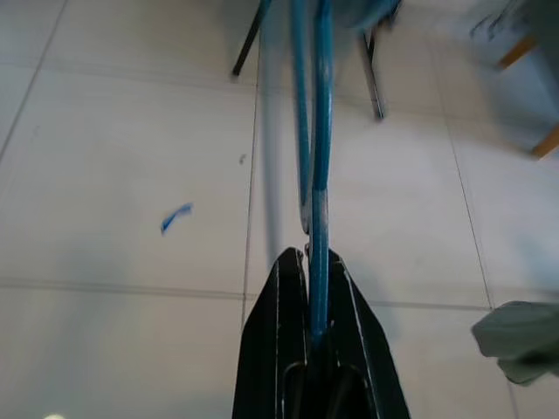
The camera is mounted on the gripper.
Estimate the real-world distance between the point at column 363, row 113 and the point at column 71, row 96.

79.4 centimeters

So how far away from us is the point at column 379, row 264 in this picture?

84.6 centimeters

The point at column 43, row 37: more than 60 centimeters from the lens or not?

yes

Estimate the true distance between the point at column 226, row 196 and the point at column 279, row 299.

80.5 centimeters

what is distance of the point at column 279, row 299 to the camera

7.9 centimeters

